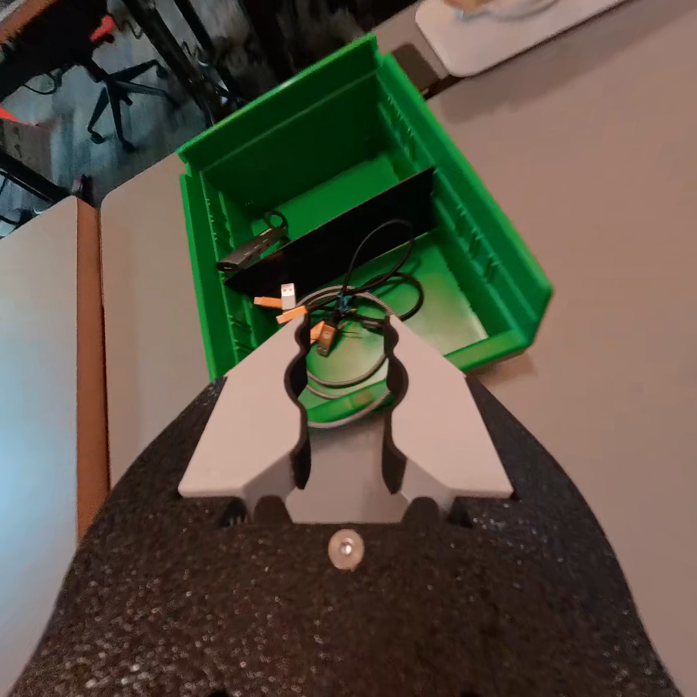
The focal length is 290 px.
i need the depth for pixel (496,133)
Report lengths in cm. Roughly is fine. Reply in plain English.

The estimated depth of pixel (496,133) from the camera is 31 centimeters.

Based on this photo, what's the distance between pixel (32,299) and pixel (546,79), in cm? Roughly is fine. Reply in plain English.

A string stretched from pixel (32,299) to pixel (546,79) would measure 71 centimeters.

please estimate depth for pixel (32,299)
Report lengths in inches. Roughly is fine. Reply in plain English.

Pixel (32,299) sits 17 inches from the camera.

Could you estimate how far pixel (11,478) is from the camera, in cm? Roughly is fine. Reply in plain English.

From the lens, pixel (11,478) is about 34 centimeters away.

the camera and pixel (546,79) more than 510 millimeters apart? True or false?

False.

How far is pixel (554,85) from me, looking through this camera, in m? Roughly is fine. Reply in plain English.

The range from the camera to pixel (554,85) is 0.31 meters.

